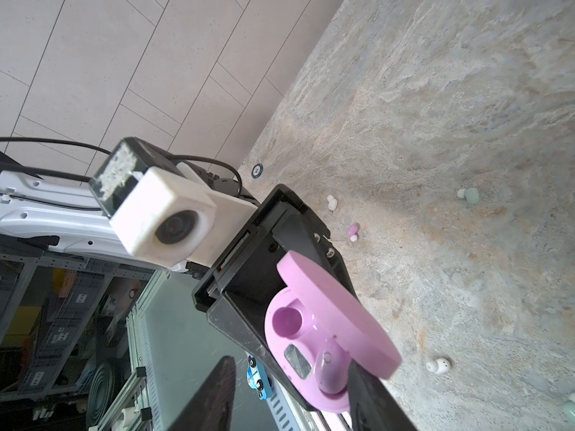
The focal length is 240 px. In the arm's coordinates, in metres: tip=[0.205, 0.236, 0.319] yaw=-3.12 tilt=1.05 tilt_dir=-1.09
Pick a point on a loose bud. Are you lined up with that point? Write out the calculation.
Loose bud: at (353, 231)
Where the gripper would land if lowered straight down: (313, 367)
Error right in the picture ≈ -0.072 m (measured in the arm's xy plane; from this camera angle, the point appears right of the landing spot)
Error up in the picture ≈ 0.180 m
Picture right, in the arm's axes = (cos(yaw), sin(yaw)) = (cos(-3.12), sin(-3.12)) = (-1.000, -0.022)
Picture up, in the arm's axes = (-sin(yaw), cos(yaw)) = (0.022, -1.000)
Move = error right * picture right + error up * picture up = -0.072 * (-1.000, -0.022) + 0.180 * (0.022, -1.000) = (0.076, -0.178) m
Target = tip + move = (0.205, 0.236) + (0.076, -0.178) = (0.281, 0.058) m
Distance to move = sqrt(0.076^2 + (-0.178)^2) = 0.194 m
Lined up (within 0.02 m)? 0.194 >= 0.02, so no
